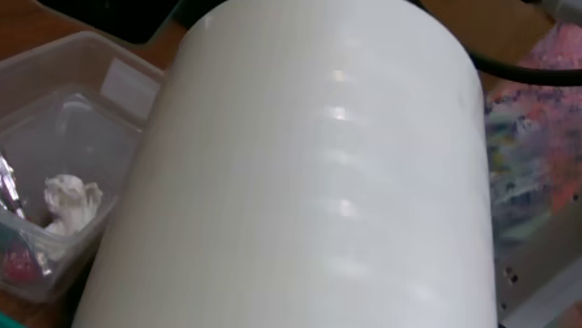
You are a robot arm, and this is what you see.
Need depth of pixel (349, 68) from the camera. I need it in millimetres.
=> Close to 71 millimetres.
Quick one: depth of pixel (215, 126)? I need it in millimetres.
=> I'd say 67 millimetres.
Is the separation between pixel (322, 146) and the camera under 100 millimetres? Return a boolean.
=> true
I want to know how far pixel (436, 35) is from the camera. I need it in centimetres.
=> That's 8.7 centimetres.
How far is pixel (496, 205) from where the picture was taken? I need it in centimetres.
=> Estimated at 94.1 centimetres.
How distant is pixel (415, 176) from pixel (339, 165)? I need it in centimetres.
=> That's roughly 1.3 centimetres.
